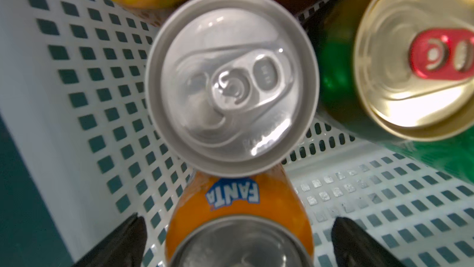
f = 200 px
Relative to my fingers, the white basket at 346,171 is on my right.
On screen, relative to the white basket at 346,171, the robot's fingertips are lower.
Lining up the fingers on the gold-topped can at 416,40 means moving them 5.6cm right and 7.9cm up.
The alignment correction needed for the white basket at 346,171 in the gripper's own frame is 9.7cm right and 3.6cm down.
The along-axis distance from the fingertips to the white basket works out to 7.8cm.
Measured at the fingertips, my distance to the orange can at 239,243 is 2.8cm.
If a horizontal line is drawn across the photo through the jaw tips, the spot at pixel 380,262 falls below it.
